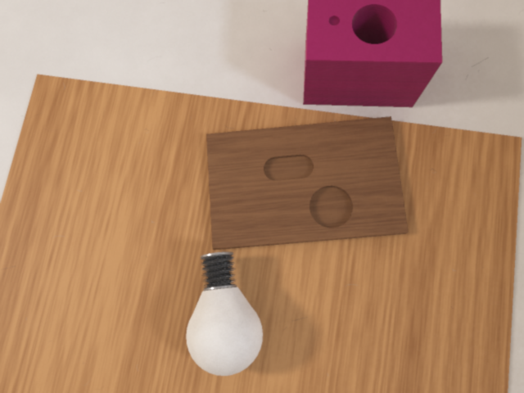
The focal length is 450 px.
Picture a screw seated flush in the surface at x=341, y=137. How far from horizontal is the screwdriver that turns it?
about 90°

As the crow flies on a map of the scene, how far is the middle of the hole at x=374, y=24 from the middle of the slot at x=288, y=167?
about 105 mm

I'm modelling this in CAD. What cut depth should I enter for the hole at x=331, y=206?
about 6 mm

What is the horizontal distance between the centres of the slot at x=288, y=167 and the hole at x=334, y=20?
about 95 mm

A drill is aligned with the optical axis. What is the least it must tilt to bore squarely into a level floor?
about 12°

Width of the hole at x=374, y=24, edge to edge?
about 31 mm

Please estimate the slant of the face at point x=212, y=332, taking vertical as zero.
about 77°

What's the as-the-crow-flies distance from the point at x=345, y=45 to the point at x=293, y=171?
about 107 mm

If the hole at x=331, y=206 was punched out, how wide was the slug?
about 34 mm

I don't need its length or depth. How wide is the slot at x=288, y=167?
about 20 mm

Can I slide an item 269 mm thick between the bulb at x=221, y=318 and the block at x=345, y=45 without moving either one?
no

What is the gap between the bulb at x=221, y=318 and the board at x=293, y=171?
about 9 mm

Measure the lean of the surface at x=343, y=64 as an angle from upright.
about 1°

